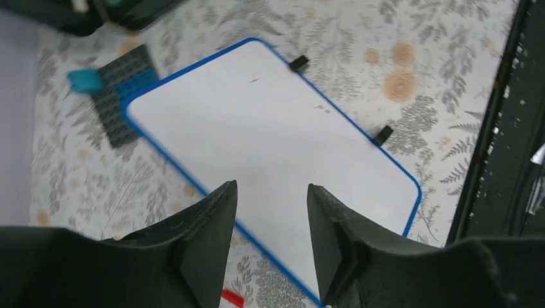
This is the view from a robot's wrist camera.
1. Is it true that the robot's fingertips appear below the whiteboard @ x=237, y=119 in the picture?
Yes.
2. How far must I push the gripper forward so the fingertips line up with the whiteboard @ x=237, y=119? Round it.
13 centimetres forward.
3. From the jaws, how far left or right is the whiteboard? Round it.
That's 4 centimetres to the left.
